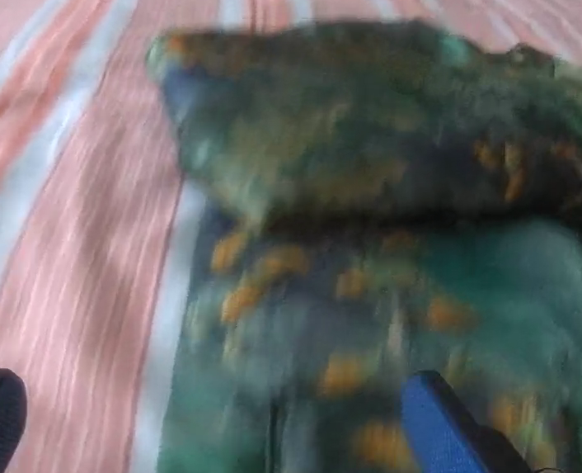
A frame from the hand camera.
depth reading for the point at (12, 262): 9.3 inches.
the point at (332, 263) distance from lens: 9.3 inches.
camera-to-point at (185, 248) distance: 10.3 inches.
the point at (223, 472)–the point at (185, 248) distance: 5.1 inches.
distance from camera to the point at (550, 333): 9.0 inches.
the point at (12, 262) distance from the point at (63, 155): 3.6 inches.
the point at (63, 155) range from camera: 11.8 inches.
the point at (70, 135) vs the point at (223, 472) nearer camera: The point at (223, 472).
